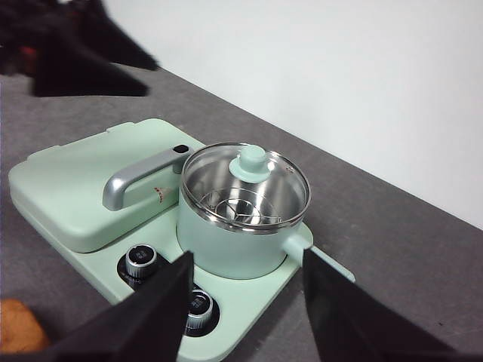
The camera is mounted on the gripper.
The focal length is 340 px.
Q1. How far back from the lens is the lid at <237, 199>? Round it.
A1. 18 inches

